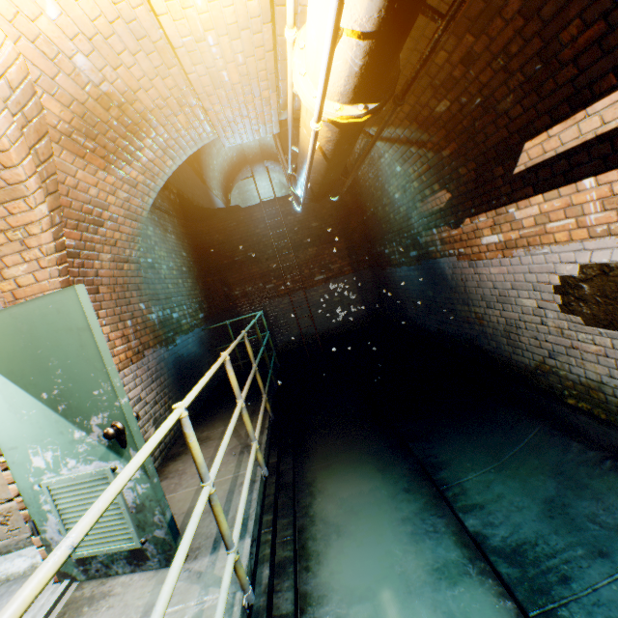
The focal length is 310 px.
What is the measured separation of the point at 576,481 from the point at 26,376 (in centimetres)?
448

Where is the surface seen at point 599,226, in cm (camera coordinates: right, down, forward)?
(216, -62, 230)

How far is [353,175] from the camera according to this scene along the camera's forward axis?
9.98ft

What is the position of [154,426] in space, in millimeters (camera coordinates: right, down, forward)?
(-1996, 1511, 3980)

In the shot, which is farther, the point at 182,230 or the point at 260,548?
the point at 182,230

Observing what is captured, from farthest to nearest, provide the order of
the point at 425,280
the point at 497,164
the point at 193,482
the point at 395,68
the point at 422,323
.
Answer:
the point at 422,323, the point at 425,280, the point at 193,482, the point at 497,164, the point at 395,68

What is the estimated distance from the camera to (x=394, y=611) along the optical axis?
8.04ft

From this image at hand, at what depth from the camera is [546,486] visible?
2.85 meters

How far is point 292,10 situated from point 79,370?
2472mm

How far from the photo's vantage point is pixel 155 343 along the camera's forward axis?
15.2ft

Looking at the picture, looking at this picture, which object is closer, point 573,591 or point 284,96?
point 573,591

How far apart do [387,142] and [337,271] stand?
200 inches

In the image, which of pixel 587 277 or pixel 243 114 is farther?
pixel 243 114

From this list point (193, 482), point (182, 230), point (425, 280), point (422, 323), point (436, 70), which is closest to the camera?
point (436, 70)

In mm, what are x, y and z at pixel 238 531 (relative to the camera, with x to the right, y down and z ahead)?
(-464, 1476, 2049)

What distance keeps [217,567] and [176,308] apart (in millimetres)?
4544

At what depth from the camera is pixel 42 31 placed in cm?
190

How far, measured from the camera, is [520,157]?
2695mm

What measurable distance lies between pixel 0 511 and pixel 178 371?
263cm

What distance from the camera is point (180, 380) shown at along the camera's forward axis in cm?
511

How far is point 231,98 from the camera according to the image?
3.27 metres

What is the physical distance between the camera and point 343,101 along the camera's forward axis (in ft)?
5.53

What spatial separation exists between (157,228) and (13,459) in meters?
4.82
